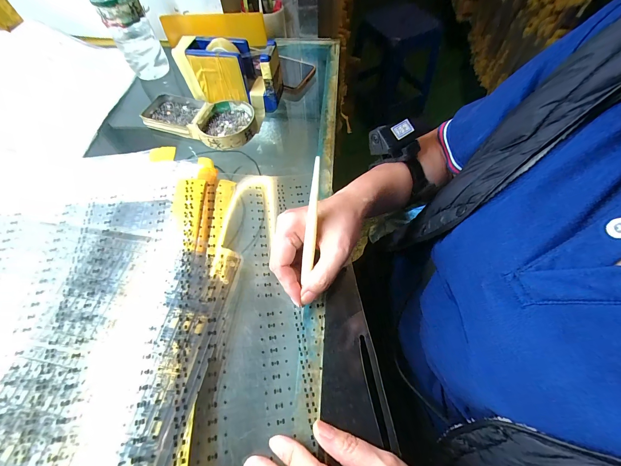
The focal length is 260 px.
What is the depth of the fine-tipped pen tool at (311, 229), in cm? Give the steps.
Opposite edges: (317, 156), (304, 286)
Actual span parallel to the image plane ≈ 11.7 cm
Apparent span = √((317 − 304)² + (286 − 156)²) = 131 px
Depth = focal length × actual span ÷ apparent span = 260 × 11.7 ÷ 131 = 23.2 cm
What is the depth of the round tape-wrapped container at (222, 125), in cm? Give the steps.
Opposite edges: (187, 125), (256, 125)
Actual span parallel to the image plane ≈ 9.9 cm
Apparent span = 256 − 187 = 69 px
Depth = focal length × actual span ÷ apparent span = 260 × 9.9 ÷ 69 = 37.3 cm
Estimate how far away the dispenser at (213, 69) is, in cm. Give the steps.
Opposite edges: (178, 67), (254, 67)
Actual span parallel to the image plane ≈ 11.3 cm
Apparent span = 254 − 178 = 76 px
Depth = focal length × actual span ÷ apparent span = 260 × 11.3 ÷ 76 = 38.7 cm
